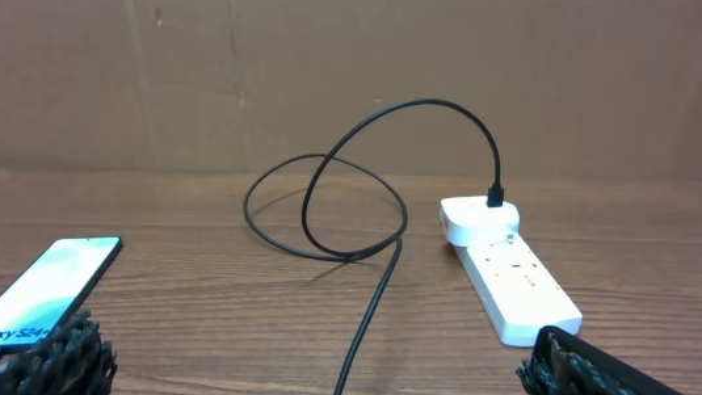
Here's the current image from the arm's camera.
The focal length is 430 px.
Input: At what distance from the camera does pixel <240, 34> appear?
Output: Roughly 0.557 m.
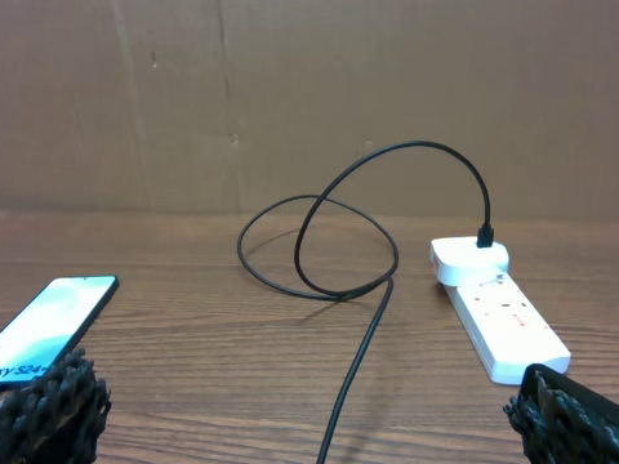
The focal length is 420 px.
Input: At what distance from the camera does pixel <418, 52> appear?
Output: Roughly 0.529 m.
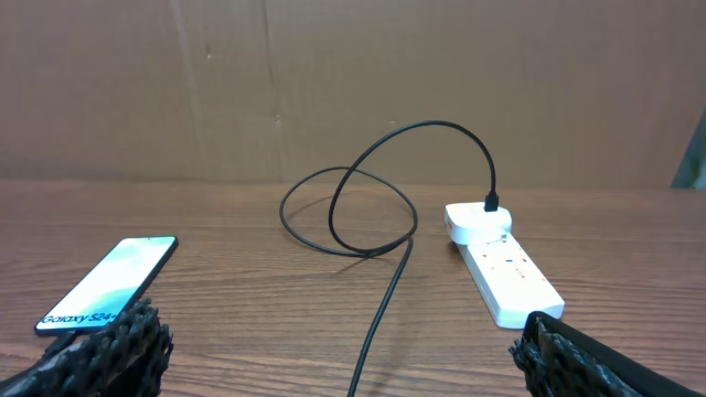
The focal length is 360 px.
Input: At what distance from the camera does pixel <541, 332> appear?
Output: Roughly 0.087 m.
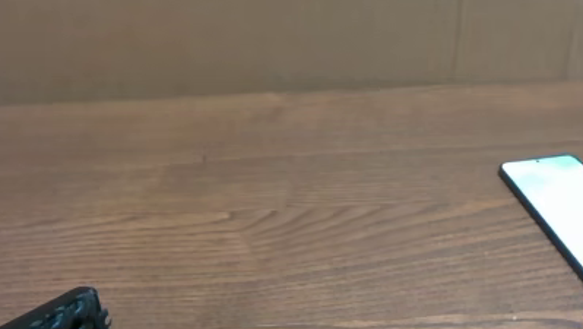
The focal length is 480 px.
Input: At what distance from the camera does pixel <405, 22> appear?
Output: Roughly 0.577 m.
